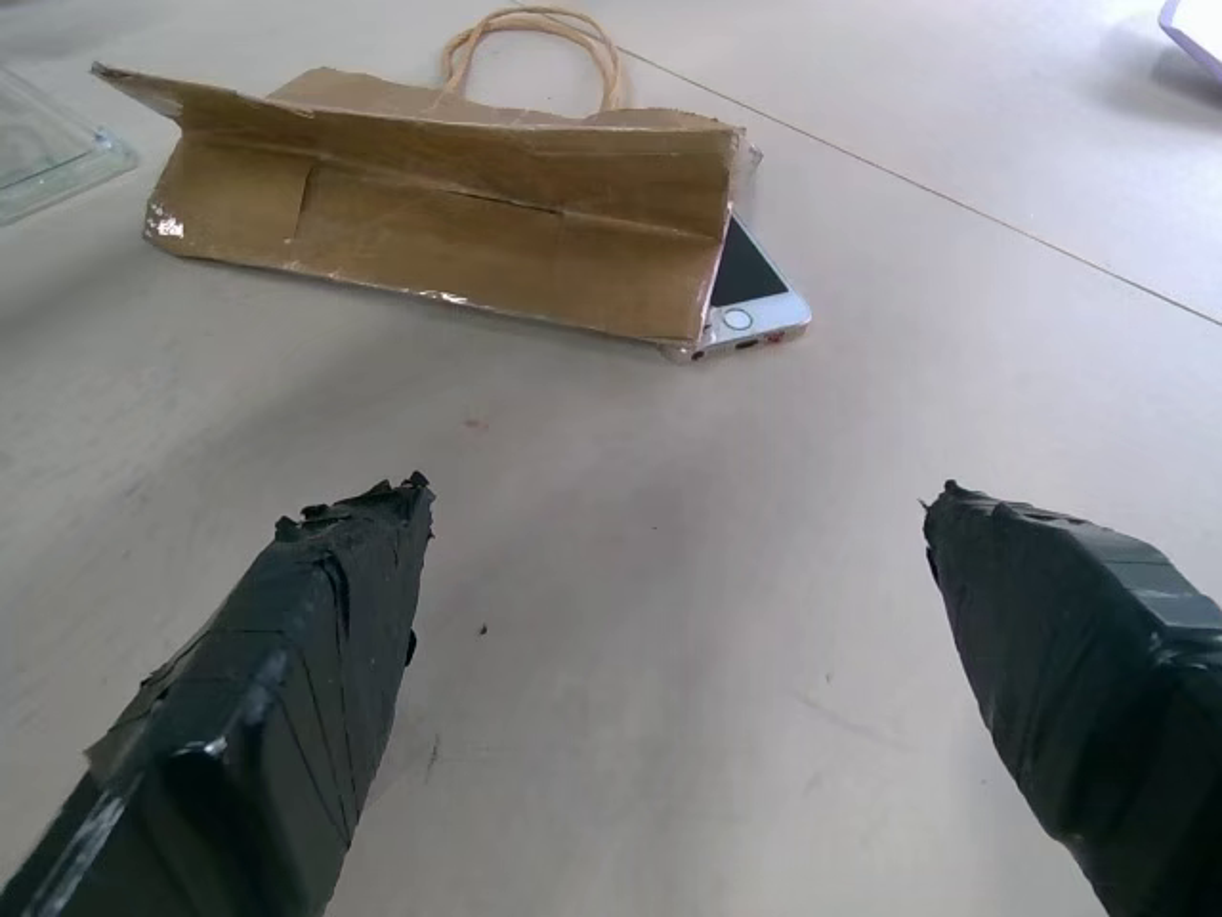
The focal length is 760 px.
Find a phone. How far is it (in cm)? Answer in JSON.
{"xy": [757, 310], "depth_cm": 25.6}
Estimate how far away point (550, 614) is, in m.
0.189
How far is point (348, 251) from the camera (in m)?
0.259
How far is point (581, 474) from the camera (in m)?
0.216
